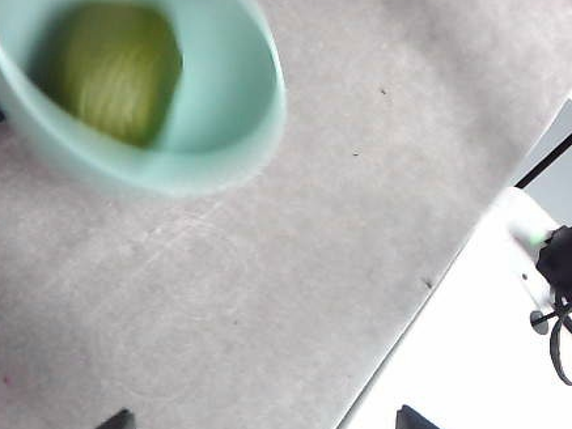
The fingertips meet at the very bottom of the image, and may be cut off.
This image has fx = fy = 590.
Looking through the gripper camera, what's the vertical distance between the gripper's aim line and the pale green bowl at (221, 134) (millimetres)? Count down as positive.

-36

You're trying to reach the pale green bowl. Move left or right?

left

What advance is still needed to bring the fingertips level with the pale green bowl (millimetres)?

203

